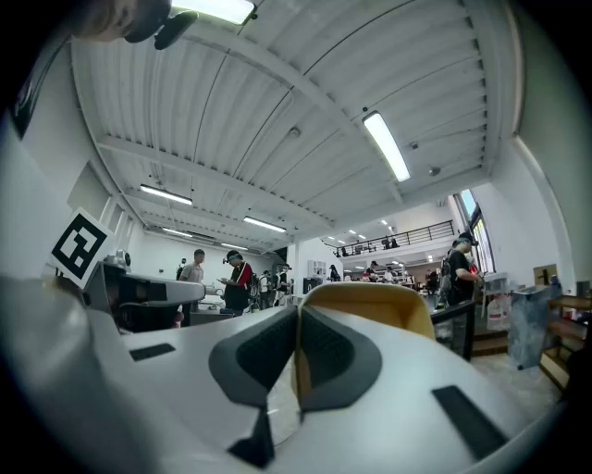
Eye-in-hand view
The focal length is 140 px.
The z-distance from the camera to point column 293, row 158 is one hundred eighty-eight centimetres.
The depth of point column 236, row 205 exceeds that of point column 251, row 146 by one hundred forty-four centimetres.
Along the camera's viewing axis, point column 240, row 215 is three hundred fifty-eight centimetres out.
